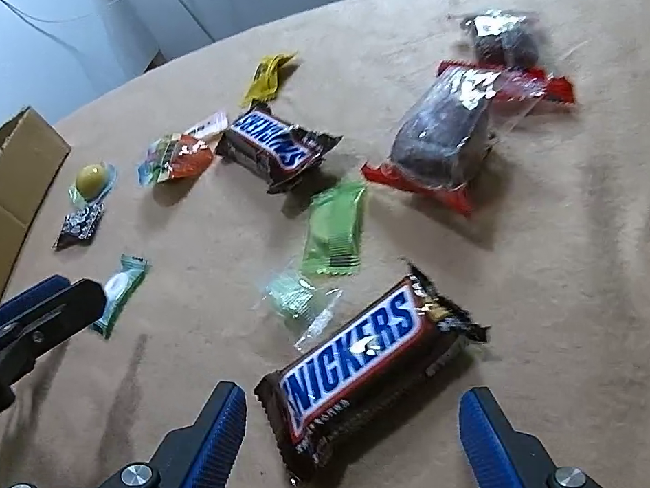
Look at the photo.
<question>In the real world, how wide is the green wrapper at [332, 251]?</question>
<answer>2.2 cm.</answer>
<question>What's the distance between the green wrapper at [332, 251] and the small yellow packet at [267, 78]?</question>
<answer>14.0 cm.</answer>
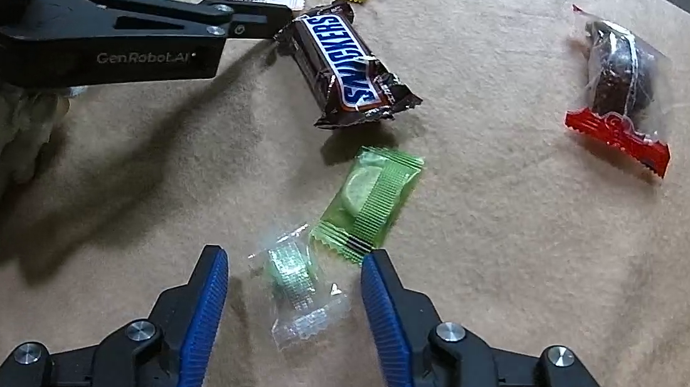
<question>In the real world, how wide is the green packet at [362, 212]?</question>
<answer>2.3 cm.</answer>
